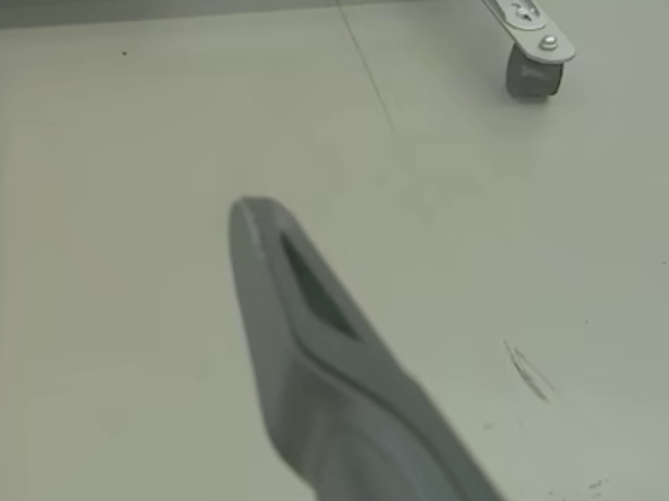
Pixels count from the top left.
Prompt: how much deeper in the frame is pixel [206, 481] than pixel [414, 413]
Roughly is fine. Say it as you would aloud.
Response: forty-eight centimetres

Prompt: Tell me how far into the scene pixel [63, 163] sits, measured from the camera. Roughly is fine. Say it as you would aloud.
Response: seventy-six centimetres

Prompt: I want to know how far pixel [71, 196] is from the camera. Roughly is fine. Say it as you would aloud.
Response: seventy-three centimetres

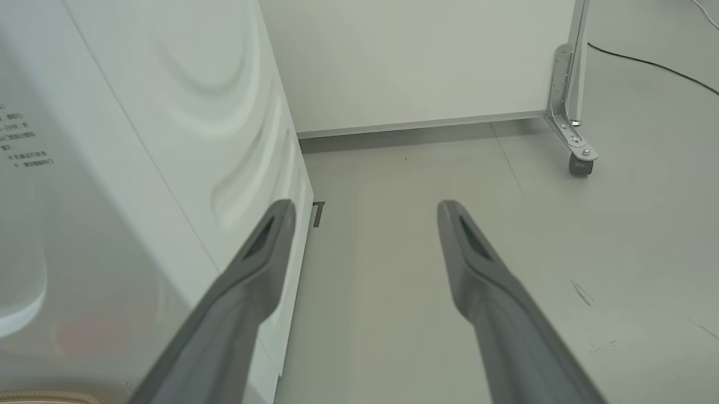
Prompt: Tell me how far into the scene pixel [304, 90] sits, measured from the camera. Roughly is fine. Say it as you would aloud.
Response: eighty-six centimetres

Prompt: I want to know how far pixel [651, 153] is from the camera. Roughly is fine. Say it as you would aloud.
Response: eighty-five centimetres

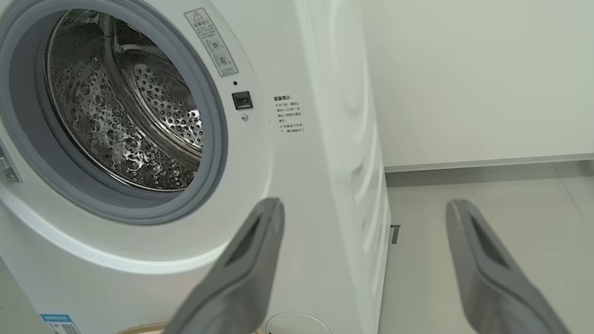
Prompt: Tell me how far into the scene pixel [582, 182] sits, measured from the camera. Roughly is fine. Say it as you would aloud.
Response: one hundred five centimetres

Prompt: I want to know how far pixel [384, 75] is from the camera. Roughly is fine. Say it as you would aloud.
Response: one hundred nine centimetres

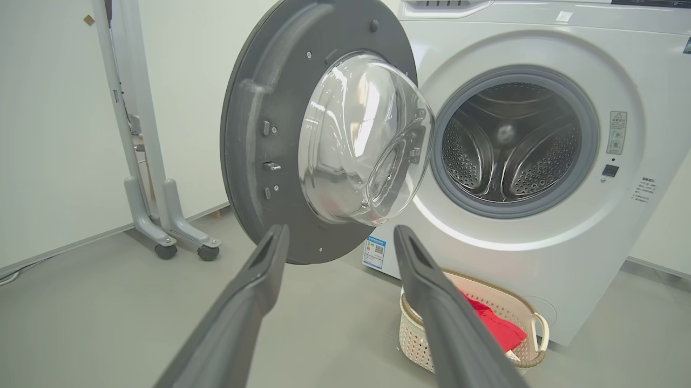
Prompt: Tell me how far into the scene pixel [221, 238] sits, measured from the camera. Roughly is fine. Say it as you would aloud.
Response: seventy-eight centimetres

